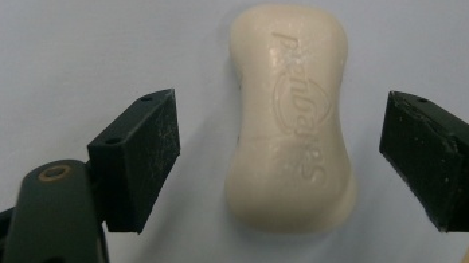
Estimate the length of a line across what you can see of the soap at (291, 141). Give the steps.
Real size ≈ 8.8 cm
Opposite edges: (291, 6), (291, 232)
Size in the image = 232 - 6 = 226 px
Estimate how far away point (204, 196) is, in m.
0.13
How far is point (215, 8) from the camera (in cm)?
14.6
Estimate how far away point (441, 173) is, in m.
0.08
